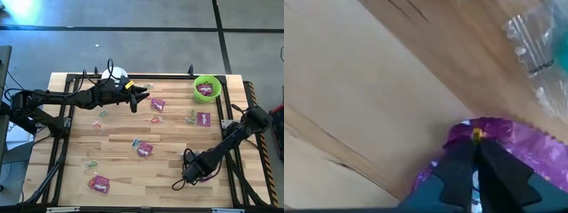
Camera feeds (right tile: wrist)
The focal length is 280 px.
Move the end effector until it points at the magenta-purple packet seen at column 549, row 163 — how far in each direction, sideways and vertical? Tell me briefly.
It needs 28 mm right and 5 mm down.

